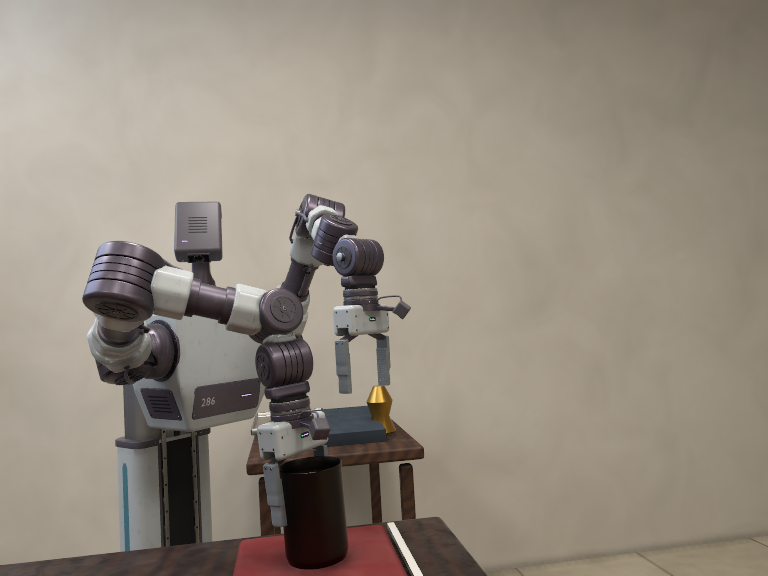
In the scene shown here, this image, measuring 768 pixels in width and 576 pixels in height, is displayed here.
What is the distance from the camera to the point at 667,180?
3019mm

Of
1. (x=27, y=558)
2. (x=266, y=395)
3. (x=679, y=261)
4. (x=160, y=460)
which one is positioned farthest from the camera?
(x=679, y=261)

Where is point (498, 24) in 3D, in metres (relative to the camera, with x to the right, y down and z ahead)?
(0.551, -1.269, 2.928)

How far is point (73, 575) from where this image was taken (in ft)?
3.19

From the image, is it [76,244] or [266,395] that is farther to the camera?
[76,244]

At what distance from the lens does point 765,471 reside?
300.4 cm

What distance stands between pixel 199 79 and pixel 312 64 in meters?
0.51

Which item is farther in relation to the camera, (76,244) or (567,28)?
(567,28)

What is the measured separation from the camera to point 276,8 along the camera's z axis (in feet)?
9.06

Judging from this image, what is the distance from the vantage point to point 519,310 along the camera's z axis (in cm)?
285.4

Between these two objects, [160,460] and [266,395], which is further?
[160,460]

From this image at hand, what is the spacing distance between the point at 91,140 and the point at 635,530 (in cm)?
303.1

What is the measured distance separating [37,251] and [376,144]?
4.991 ft

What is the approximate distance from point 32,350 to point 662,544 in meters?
2.96

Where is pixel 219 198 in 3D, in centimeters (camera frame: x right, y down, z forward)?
(-72.2, -39.3, 266.7)

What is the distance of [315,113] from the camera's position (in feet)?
9.05

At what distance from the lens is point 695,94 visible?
10.086 ft

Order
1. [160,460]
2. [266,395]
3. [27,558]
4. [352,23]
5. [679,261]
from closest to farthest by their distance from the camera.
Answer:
[266,395]
[160,460]
[27,558]
[352,23]
[679,261]

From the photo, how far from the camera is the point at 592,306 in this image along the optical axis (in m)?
2.91

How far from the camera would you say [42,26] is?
8.514ft

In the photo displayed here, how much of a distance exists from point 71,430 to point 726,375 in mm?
3027

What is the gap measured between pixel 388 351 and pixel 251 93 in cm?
195.4

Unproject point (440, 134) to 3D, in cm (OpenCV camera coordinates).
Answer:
(26.5, -71.9, 284.7)
